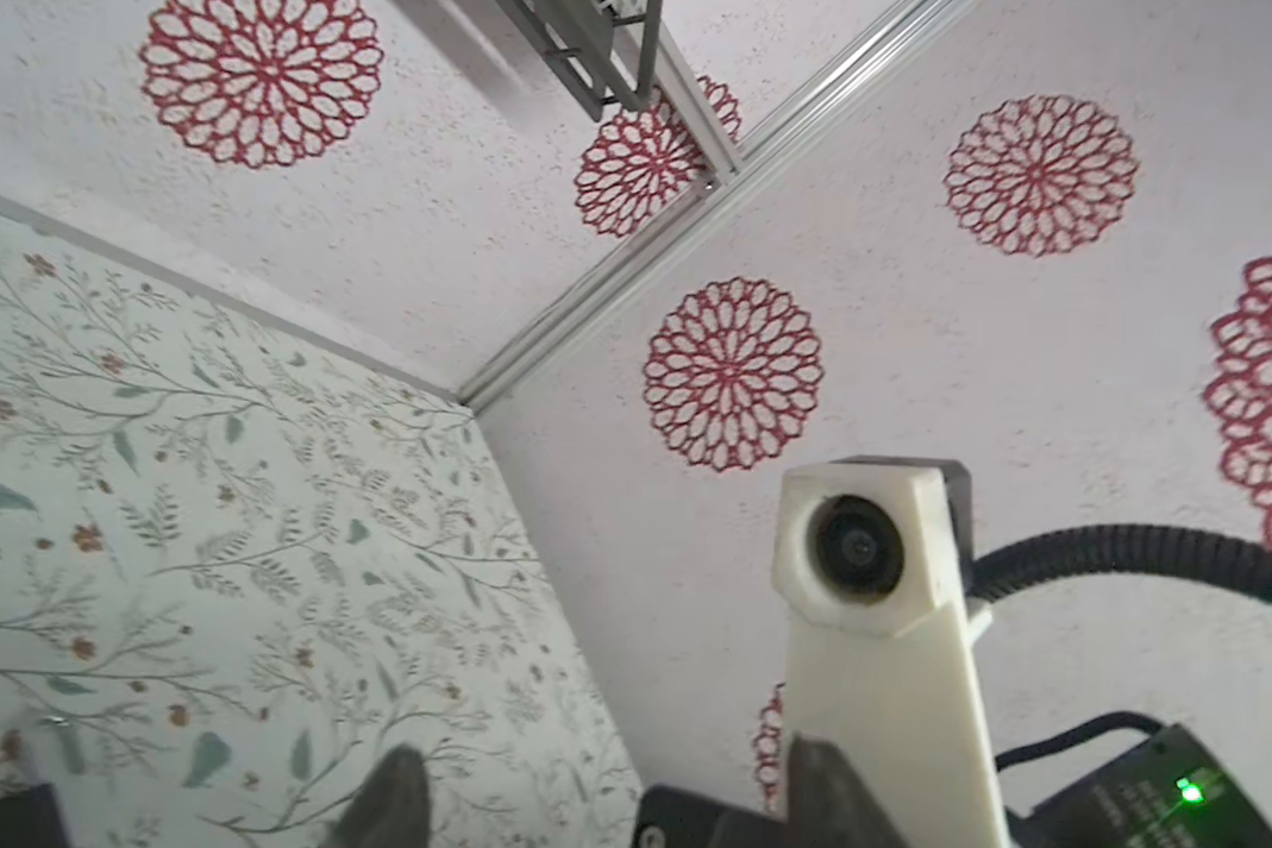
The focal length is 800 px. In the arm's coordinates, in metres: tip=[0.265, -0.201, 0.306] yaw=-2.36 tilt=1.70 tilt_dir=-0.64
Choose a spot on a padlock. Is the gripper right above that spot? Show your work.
Padlock: pixel (12, 842)
Going straight down, the gripper lands: below the image
Error right in the image ≈ -0.003 m
Error up in the image ≈ 0.173 m
Image right, in the arm's axes = (cos(yaw), sin(yaw)) = (cos(-2.36), sin(-2.36)) = (-0.710, -0.704)
Image up, in the arm's axes = (-sin(yaw), cos(yaw)) = (0.704, -0.710)
Move = error right · image right + error up · image up = -0.003 · (-0.710, -0.704) + 0.173 · (0.704, -0.710) = (0.124, -0.121) m
New position = tip + move = (0.265, -0.201) + (0.124, -0.121) = (0.389, -0.322) m
Length of the move = √(0.124² + (-0.121)²) = 0.173 m
Lined up (within 0.02 m)? 0.173 ≥ 0.02, so no
